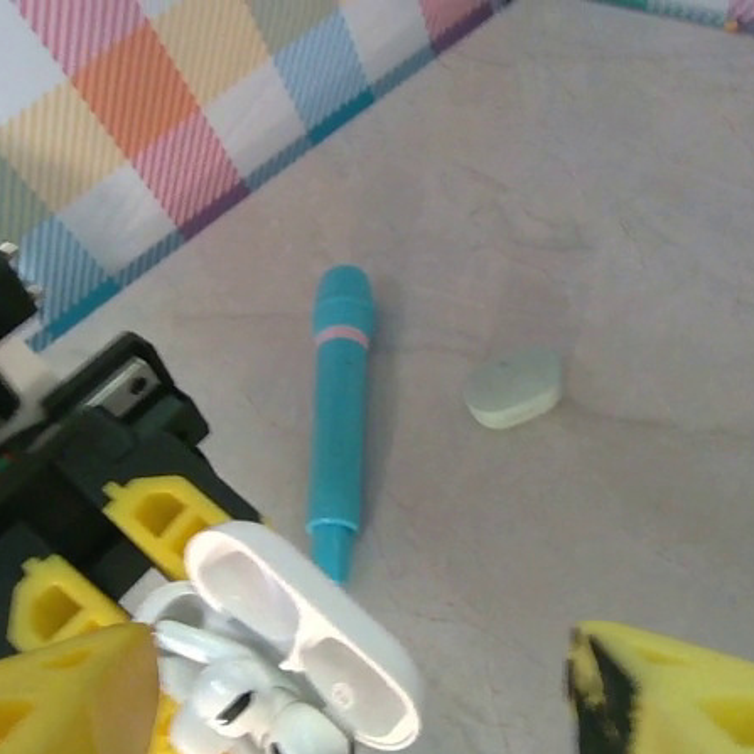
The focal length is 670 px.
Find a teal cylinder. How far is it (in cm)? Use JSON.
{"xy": [339, 414], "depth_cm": 42.1}
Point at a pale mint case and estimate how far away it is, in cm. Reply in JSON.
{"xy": [513, 388], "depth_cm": 38.9}
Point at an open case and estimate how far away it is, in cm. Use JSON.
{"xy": [309, 650], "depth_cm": 13.4}
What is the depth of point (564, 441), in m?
0.386
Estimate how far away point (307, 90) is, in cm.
69.2
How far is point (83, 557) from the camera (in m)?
0.193
